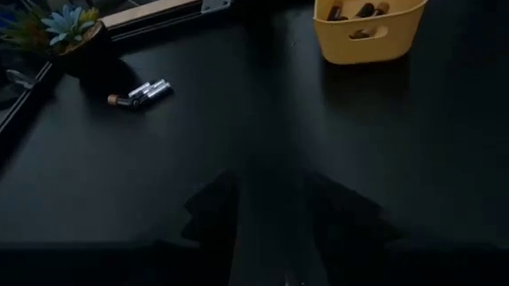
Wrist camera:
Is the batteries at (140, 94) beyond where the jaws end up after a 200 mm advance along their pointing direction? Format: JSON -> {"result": true}
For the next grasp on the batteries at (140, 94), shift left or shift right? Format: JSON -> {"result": "left"}
